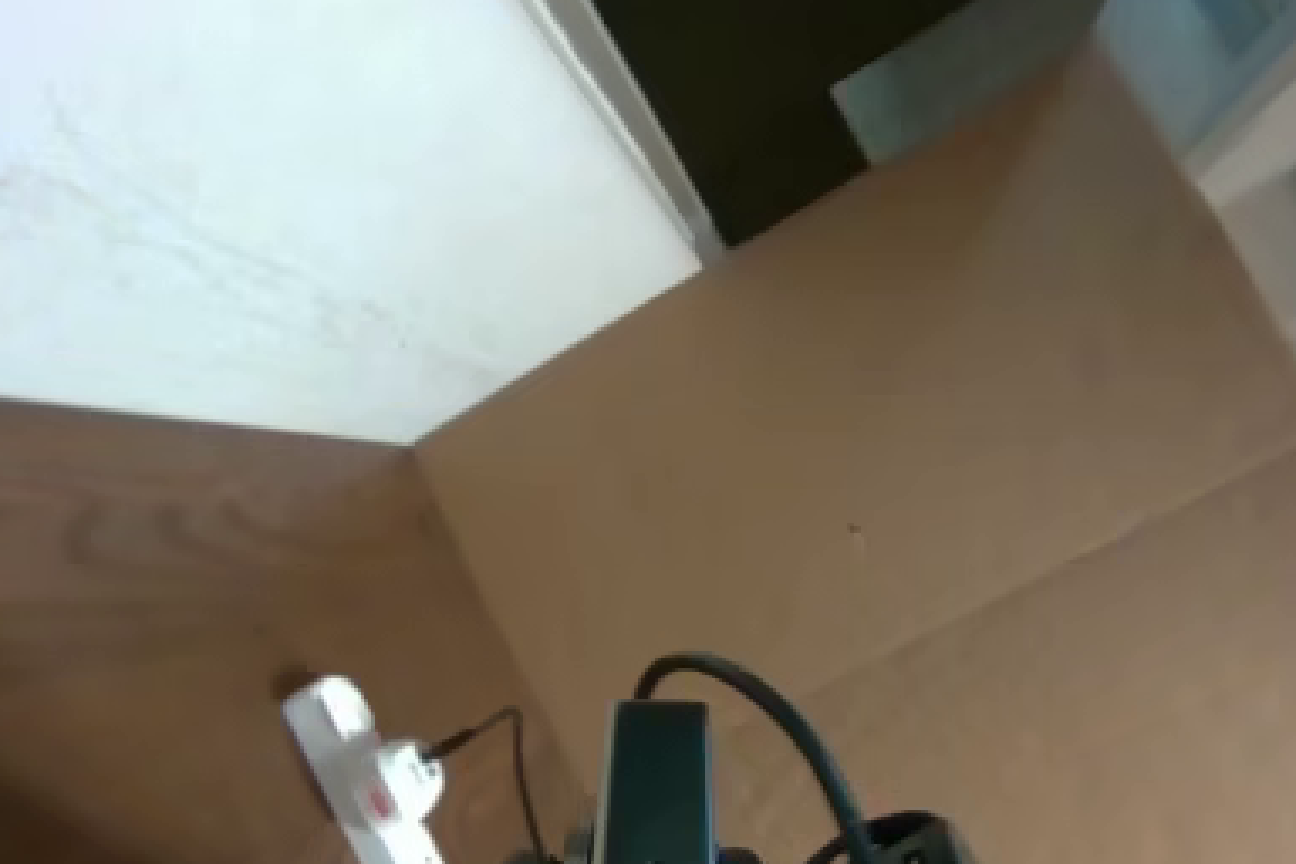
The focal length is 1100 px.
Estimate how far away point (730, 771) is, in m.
1.068
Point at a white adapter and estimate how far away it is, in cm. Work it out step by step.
Position in the image: (379, 781)
Opposite edges: (349, 843), (442, 795)
Apparent span = √((442 − 349)² + (843 − 795)²) = 105 px
True span ≈ 6.4 cm
Distance from the camera = focal length × true span ÷ apparent span = 1100 × 6.4 ÷ 105 = 67.0 cm
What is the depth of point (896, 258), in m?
1.016
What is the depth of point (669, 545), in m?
1.075
